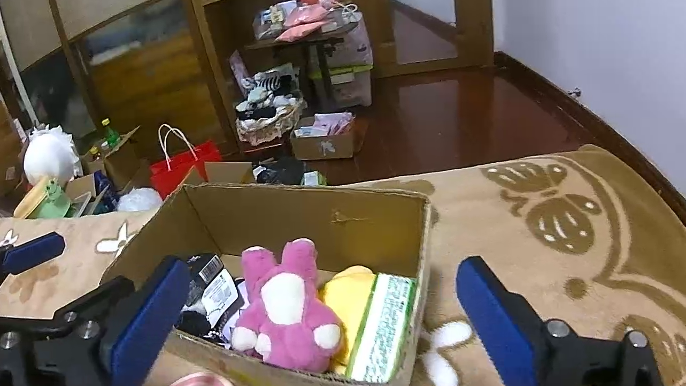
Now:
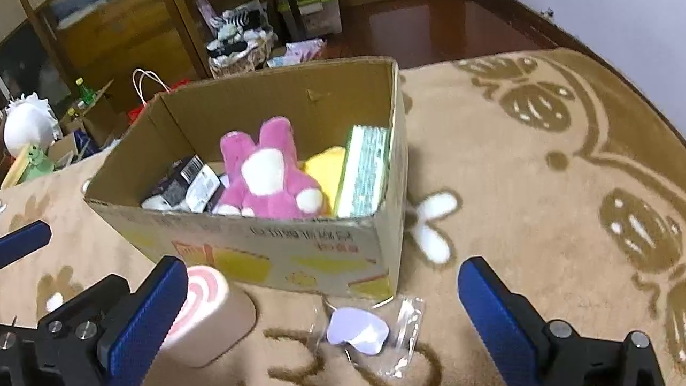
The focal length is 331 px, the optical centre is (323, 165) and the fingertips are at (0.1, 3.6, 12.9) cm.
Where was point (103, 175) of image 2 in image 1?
[120, 264]
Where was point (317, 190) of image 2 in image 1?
[336, 326]
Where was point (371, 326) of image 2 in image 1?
out of view
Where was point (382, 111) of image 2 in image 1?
[410, 250]
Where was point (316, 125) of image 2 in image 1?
[340, 245]
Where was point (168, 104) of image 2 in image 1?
[192, 199]
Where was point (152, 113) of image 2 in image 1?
[174, 206]
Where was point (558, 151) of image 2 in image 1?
[578, 278]
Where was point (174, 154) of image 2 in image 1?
[193, 245]
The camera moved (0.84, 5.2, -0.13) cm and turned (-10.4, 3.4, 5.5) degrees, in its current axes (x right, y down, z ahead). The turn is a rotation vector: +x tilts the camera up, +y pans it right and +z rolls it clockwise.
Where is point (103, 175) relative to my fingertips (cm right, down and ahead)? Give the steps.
Match in image 1: (120, 264)
Lens distortion: too large to triangulate
Depth: about 24.5 cm
Right of the camera: about -19.4 cm
Down from the camera: about 0.9 cm
From the fingertips = (right, down, depth) - fingertips = (-19.4, 0.9, 24.5) - (0.1, 3.6, 12.9) = (-19.5, -2.7, 11.6) cm
Is that point where the fingertips would close? no
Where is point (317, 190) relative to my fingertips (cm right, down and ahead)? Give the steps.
Match in image 1: (336, 326)
Lens distortion: too large to triangulate
Depth: about 22.1 cm
Right of the camera = (x - centre x) * depth / focal length = (317 - 323) * 22.1 / 331 = -0.4 cm
Down from the camera = (y - centre y) * depth / focal length = (190 - 165) * 22.1 / 331 = 1.7 cm
From the fingertips = (right, down, depth) - fingertips = (-0.4, 1.7, 22.1) - (0.1, 3.6, 12.9) = (-0.5, -1.9, 9.2) cm
Is that point where the fingertips would close? no
